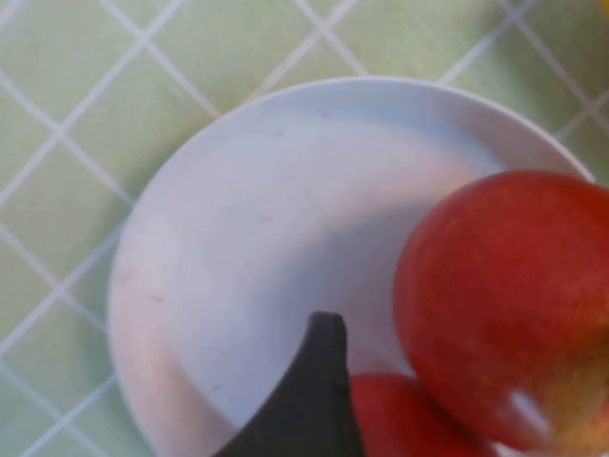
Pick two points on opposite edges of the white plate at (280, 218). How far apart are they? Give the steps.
Real span ≈ 16.8 cm
Edge pixels: (111, 330), (556, 141)
Apparent span = √((556 − 111)² + (330 − 141)²) = 483 px
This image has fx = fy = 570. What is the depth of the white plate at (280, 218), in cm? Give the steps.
Distance = focal length × real span / apparent span = 570 × 16.8 / 483 = 19.8 cm
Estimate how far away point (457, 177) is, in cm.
20.2
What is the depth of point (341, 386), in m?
0.082
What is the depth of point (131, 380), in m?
0.223
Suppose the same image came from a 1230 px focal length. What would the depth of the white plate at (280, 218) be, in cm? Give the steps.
Distance = focal length × real span / apparent span = 1230 × 16.8 / 483 = 42.8 cm
